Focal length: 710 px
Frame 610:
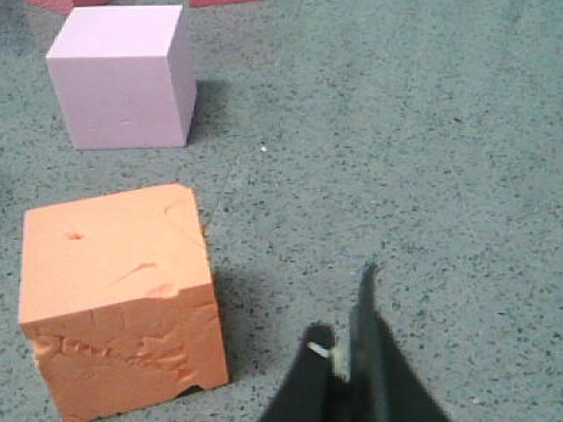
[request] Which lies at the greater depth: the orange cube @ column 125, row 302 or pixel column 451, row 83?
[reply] pixel column 451, row 83
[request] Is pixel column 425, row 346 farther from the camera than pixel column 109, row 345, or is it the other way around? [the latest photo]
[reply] pixel column 425, row 346
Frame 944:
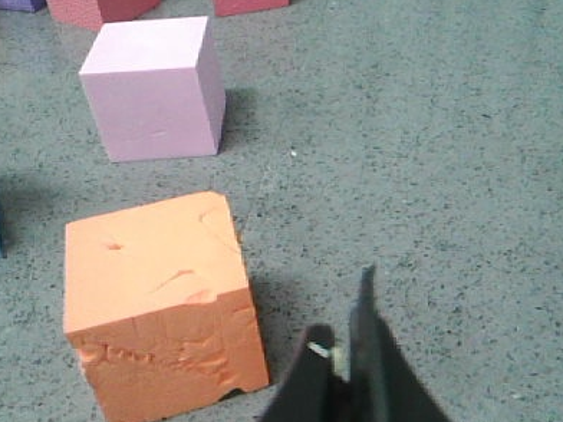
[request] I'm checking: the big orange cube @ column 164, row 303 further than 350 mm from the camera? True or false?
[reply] false
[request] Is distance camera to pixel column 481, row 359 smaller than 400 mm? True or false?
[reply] true
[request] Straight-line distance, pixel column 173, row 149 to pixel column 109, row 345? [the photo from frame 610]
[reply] 175 mm
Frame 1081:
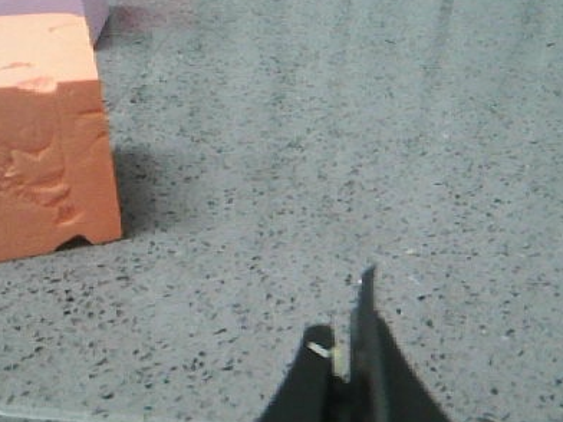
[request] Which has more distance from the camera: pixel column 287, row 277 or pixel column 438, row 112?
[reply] pixel column 438, row 112
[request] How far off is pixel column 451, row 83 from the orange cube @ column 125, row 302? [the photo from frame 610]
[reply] 285 mm
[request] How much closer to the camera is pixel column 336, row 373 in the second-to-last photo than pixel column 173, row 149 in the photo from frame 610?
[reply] 313 mm
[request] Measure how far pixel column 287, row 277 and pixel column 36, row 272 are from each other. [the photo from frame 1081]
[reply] 78 mm
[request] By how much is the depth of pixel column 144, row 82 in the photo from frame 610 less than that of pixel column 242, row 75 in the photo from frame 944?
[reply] 102 mm
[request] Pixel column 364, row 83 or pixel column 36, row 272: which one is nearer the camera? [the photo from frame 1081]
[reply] pixel column 36, row 272
